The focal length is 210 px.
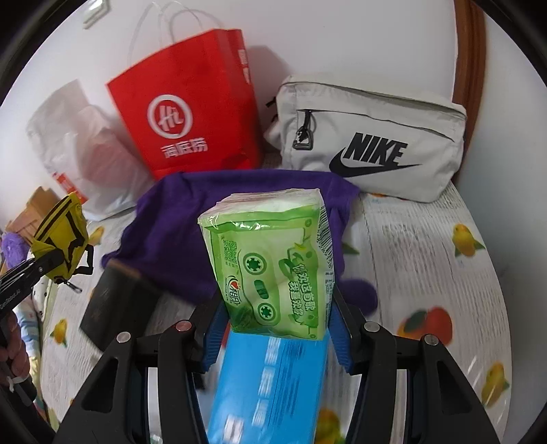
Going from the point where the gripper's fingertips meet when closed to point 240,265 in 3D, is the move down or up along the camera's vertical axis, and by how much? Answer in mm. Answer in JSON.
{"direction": "up", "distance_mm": 22}

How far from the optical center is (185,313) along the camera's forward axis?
0.778 ft

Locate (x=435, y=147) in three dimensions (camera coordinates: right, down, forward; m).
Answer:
(0.239, -0.129, 0.233)

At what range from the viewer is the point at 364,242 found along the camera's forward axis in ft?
0.877

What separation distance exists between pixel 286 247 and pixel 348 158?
24.9 cm

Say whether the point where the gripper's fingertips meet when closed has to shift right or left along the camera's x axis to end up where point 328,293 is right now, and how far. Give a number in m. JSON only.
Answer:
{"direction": "right", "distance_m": 0.021}

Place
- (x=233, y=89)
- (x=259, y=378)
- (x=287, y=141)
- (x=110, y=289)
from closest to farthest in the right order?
(x=259, y=378)
(x=110, y=289)
(x=233, y=89)
(x=287, y=141)

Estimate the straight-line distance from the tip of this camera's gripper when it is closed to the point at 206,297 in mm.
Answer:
126

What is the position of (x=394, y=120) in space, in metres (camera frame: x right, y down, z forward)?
(0.168, -0.162, 0.238)

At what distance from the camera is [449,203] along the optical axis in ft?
0.948

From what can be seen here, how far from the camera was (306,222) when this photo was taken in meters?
0.079

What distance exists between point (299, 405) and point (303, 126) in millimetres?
340

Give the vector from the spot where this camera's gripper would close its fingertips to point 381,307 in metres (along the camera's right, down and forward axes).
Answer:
(0.119, 0.050, 0.082)

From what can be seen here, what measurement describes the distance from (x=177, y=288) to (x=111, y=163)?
30.4 centimetres

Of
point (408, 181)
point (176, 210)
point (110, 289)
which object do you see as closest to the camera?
point (110, 289)

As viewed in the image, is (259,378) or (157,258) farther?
(157,258)

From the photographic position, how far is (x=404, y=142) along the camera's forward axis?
0.243m

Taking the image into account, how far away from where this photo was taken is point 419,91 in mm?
222

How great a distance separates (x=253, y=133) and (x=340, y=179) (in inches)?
6.83

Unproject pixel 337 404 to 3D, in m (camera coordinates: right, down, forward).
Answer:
(0.061, 0.174, 0.154)

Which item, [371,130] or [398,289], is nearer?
[398,289]

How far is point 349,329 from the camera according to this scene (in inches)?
2.87

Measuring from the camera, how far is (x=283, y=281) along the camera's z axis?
8.8cm

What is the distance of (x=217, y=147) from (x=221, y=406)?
34.6 centimetres

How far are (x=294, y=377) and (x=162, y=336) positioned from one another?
0.116m

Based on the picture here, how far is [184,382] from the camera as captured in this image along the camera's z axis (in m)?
0.046

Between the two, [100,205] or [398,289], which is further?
[100,205]
